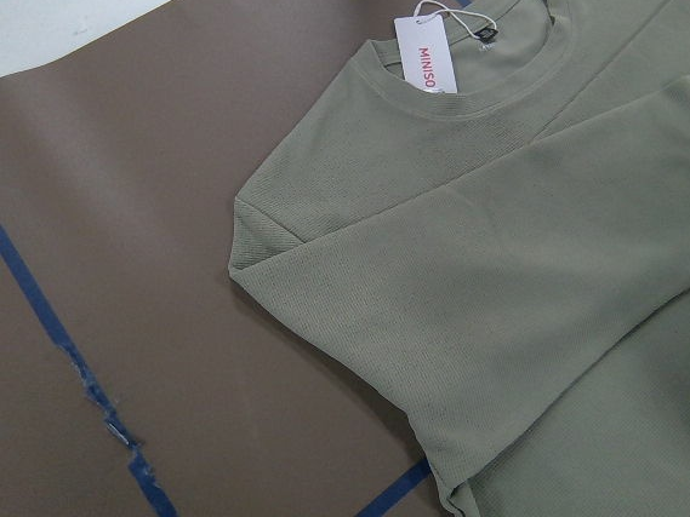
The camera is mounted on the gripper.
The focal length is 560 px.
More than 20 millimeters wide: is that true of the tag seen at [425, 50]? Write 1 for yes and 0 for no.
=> 1
